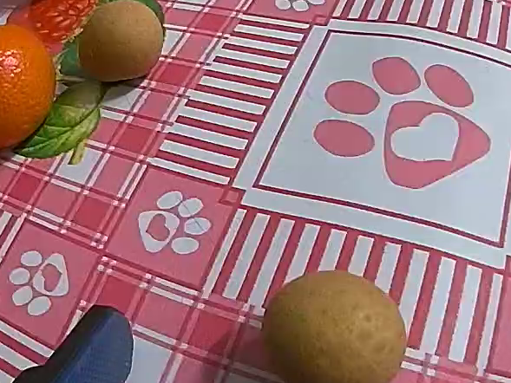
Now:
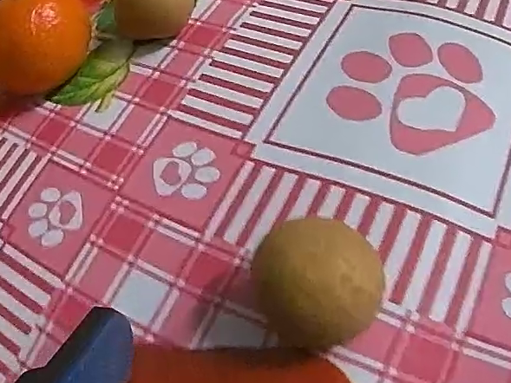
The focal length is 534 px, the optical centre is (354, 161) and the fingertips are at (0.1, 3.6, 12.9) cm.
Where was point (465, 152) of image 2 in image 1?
[465, 181]
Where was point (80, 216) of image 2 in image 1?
[66, 280]
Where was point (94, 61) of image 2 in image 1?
[62, 108]
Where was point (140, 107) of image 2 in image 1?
[117, 156]
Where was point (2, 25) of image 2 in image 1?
out of view
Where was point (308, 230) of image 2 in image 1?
[316, 283]
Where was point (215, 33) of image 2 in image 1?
[188, 70]
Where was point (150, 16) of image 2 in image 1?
[118, 56]
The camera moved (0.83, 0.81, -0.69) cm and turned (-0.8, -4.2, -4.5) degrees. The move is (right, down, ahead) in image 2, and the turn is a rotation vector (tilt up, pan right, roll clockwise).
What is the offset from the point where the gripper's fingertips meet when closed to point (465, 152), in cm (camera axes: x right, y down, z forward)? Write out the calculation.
Match in image 1: (465, 181)
Lens distortion: small
Corrected for the turn = (465, 181) rotated by (0.8, 4.2, 4.5) degrees = (505, 184)
Disparity in x = 505 - 465 = 40 px
Pixels from centre = 505 - 354 = 151 px
Depth = (focal length * move right - pixels from centre * move ahead) / disparity = (534 * 0.83 - 151 * (-0.69)) / 40 = (443.22 - (-104.19)) / 40 = 547.41 / 40 = 13.7 cm
Right of the camera = (x - centre x) * depth / focal length = (465 - 354) * 13.7 / 534 = 2.8 cm
Down from the camera = (y - centre y) * depth / focal length = (152 - 161) * 13.7 / 534 = -0.2 cm
Offset = (right, down, depth) - fingertips = (2.8, -0.2, 13.7) - (0.1, 3.6, 12.9) = (2.7, -3.8, 0.8) cm
Would closing now pinch that exact spot? no
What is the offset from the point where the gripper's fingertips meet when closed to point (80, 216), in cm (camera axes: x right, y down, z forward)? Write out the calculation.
Match in image 1: (66, 280)
Lens distortion: too large to triangulate
Depth: about 13.3 cm
Right of the camera: about -7.6 cm
Down from the camera: about 1.5 cm
Offset = (right, down, depth) - fingertips = (-7.6, 1.5, 13.3) - (0.1, 3.6, 12.9) = (-7.7, -2.1, 0.4) cm
Would closing now pinch that exact spot? no
